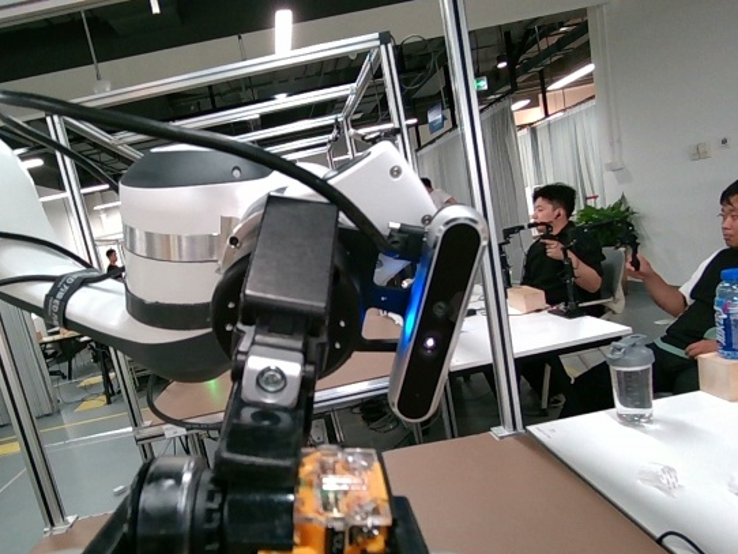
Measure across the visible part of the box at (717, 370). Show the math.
Actual size ≈ 9.9 cm
Endpoints: (717, 354), (717, 395)
Size in the image = 395 − 354 = 41 px
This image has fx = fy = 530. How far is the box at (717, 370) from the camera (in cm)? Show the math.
Depth = focal length × actual size ÷ size in the image = 530 × 9.9 ÷ 41 = 128.0 cm
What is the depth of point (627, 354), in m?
1.175
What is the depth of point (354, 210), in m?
0.211
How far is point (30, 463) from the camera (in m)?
1.322
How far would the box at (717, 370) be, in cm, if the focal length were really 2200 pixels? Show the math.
Depth = focal length × actual size ÷ size in the image = 2200 × 9.9 ÷ 41 = 531.2 cm
